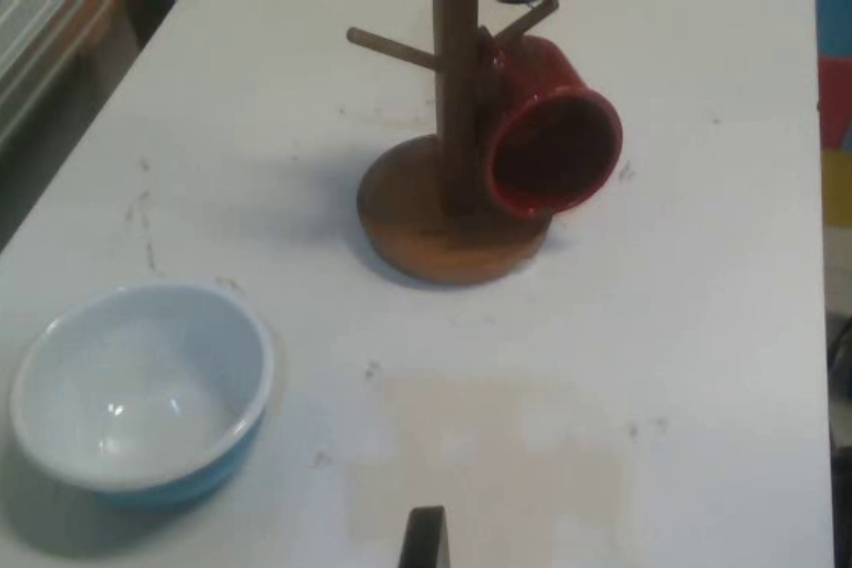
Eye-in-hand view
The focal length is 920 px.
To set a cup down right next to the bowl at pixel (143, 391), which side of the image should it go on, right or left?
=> left
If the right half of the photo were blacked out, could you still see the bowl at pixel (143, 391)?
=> yes
